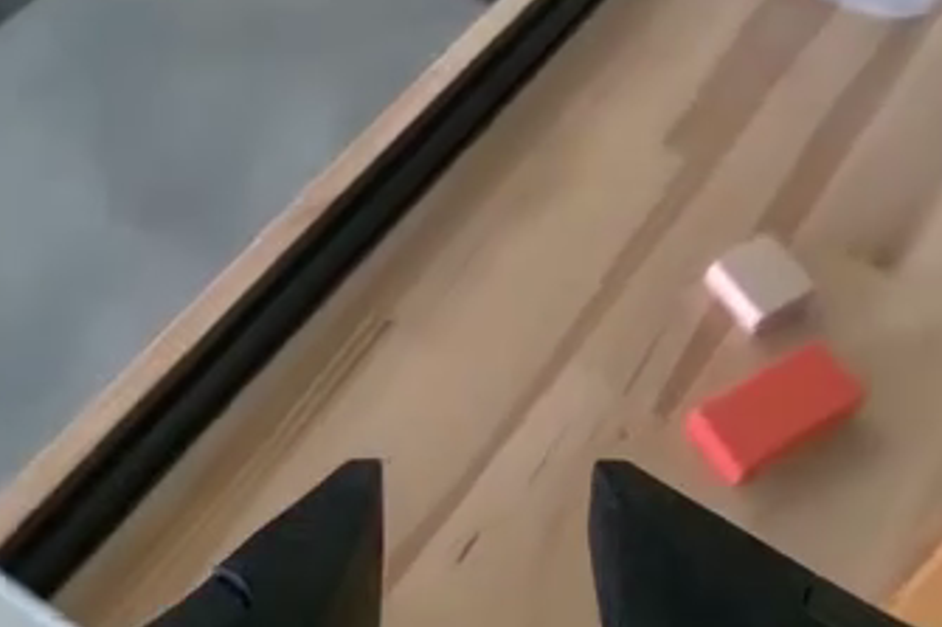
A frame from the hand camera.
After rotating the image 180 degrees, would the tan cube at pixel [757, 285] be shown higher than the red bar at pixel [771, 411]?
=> no
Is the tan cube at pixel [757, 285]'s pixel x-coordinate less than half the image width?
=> no
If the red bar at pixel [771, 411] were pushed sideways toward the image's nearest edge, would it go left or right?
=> right
